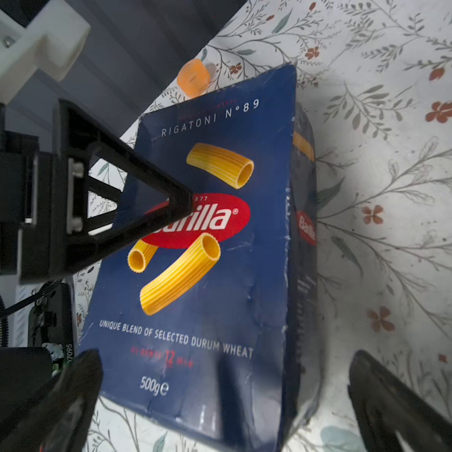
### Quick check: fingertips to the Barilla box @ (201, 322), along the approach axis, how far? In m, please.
0.031 meters.

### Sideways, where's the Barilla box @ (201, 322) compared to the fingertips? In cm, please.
Left 1.4 centimeters.

